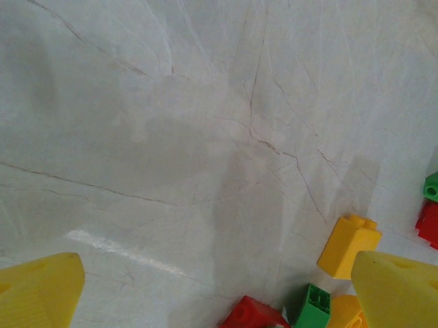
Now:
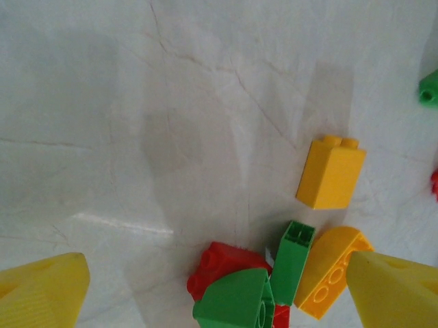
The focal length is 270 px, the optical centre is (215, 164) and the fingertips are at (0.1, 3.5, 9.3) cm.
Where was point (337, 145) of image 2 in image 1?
[361, 225]
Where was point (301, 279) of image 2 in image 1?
out of view
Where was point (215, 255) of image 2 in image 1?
[249, 311]
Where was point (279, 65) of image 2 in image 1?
[328, 155]
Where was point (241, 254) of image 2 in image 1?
[267, 311]
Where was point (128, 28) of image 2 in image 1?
[230, 117]
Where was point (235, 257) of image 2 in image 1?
[264, 314]
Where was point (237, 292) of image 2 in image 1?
out of view
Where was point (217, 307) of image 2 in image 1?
out of view
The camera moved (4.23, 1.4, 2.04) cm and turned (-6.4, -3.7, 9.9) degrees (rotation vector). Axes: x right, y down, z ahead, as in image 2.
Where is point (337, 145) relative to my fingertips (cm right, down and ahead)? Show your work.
Match in image 1: (361, 225)
Lens distortion: small
Without the rotation = (361, 225) rotated by (6.4, 3.7, -9.9) degrees = (388, 168)
Disparity in x = 388 - 337 = 51 px
Pixels from centre = 388 - 215 = 173 px
Depth = (focal length * move right - pixels from centre * move ahead) / disparity = (270 * 4.23 - 173 * 2.04) / 51 = (1142.1 - 352.92) / 51 = 789.18 / 51 = 15.5 cm
Right of the camera = (x - centre x) * depth / focal length = (337 - 215) * 15.5 / 270 = 7.0 cm
Down from the camera = (y - centre y) * depth / focal length = (145 - 164) * 15.5 / 270 = -1.1 cm
Offset = (right, down, depth) - fingertips = (7.0, -1.1, 15.5) - (0.1, 3.5, 9.3) = (6.9, -4.6, 6.2) cm
Between the fingers? no
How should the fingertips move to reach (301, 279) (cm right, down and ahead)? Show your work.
Match in image 1: out of view, so can't triangulate
Depth ≈ 17.6 cm
Right of the camera = (x - centre x) * depth / focal length = (301 - 215) * 17.6 / 270 = 5.6 cm
Down from the camera = (y - centre y) * depth / focal length = (279 - 164) * 17.6 / 270 = 7.5 cm
Offset = (right, down, depth) - fingertips = (5.6, 7.5, 17.6) - (0.1, 3.5, 9.3) = (5.5, 4.0, 8.3) cm
Between the fingers? no
